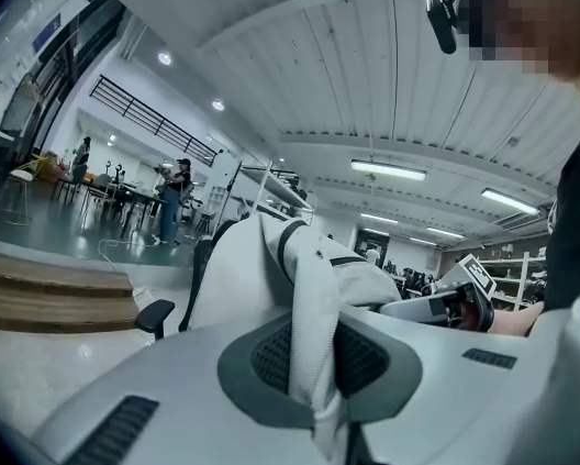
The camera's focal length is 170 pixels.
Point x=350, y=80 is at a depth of 1.3 meters.
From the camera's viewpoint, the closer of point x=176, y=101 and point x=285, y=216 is point x=285, y=216.
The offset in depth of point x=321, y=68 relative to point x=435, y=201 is -1.7 meters.
